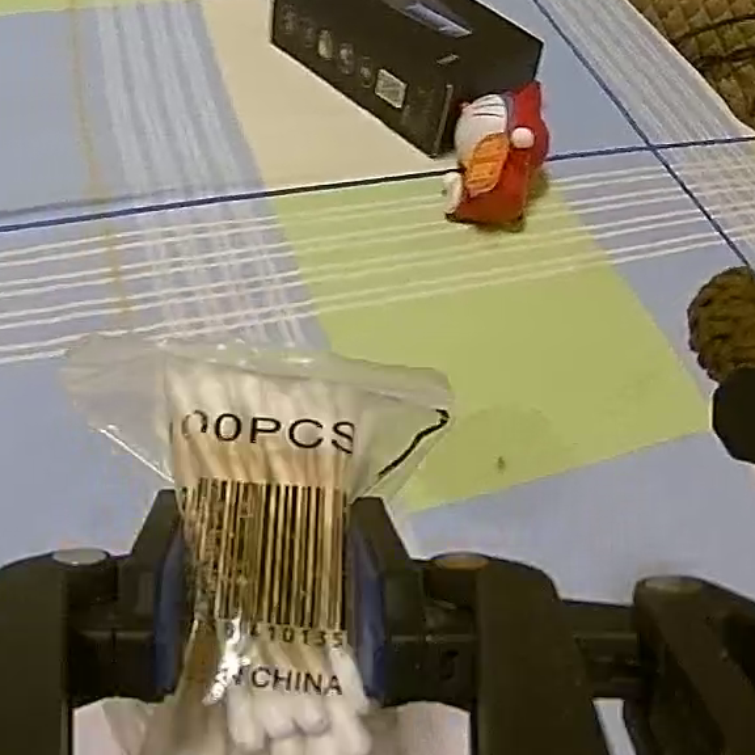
If you swept your gaze across the photo from one side edge to the other, which edge, left or right, should you start from to reach the red toy as late as possible?
Left
Does dragging the red toy leftward take it away from the middle of the image?
No
Which one is the better candidate to cover up the other by being placed over it, the black box located at (383, 30) or the red toy?
The black box
